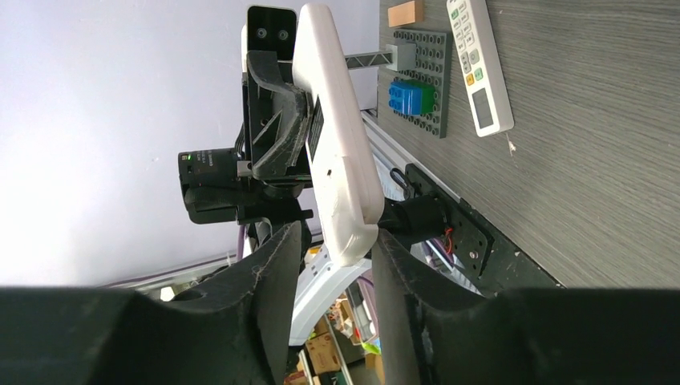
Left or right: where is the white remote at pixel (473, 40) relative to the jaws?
Right
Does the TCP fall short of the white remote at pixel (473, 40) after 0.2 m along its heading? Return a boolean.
True
